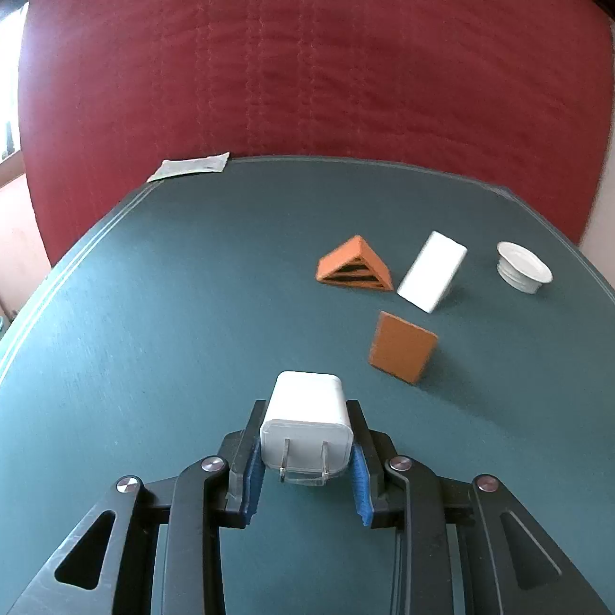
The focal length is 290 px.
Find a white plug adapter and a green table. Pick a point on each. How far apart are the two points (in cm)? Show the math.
White plug adapter: pixel (306, 417), depth ~ 8.2 cm
Green table: pixel (166, 331), depth ~ 17.2 cm
Difference in the image plane ~ 9.4 cm
Depth difference = 17.2 - 8.2 = 9.0 cm
Distance = sqrt(difference in the image plane**2 + depth difference**2) = sqrt(9.4**2 + 9.0**2) = 13.0 cm
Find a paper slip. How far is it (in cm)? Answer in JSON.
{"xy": [190, 167], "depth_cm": 46.5}
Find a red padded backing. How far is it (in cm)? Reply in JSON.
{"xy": [308, 85], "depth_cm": 42.5}
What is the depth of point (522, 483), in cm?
10.3
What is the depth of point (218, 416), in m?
0.13
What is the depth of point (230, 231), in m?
0.27
